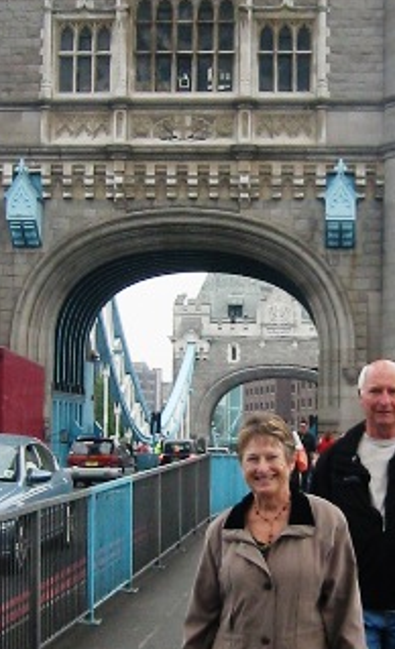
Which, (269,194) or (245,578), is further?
(269,194)

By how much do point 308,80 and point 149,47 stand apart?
3.11 meters

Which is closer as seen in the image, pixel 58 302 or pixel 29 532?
pixel 29 532

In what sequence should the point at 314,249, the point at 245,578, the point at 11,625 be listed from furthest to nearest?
1. the point at 314,249
2. the point at 11,625
3. the point at 245,578

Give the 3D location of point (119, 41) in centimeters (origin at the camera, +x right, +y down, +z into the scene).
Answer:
(-148, -535, 2543)

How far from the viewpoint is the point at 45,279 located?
25210mm

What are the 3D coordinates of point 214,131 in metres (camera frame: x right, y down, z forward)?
(0.33, -3.65, 25.33)

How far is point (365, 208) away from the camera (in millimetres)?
24916

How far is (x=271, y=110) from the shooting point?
2527 cm

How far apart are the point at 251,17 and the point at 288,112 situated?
6.42 ft

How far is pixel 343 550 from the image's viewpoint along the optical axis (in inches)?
164

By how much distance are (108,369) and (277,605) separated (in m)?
46.8

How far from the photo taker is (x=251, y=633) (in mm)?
4017

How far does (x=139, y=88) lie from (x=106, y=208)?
244cm

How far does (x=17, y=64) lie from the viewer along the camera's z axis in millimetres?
25550

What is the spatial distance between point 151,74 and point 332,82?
3463 mm

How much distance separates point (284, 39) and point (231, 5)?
125cm

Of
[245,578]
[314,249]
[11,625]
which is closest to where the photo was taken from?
[245,578]

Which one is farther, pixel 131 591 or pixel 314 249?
pixel 314 249

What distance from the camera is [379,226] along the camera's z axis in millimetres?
24894

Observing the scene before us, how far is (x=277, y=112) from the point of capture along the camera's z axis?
82.8ft

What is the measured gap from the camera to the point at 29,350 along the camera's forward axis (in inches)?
992

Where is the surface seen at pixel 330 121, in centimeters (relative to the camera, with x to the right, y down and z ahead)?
(249, -380, 2506)
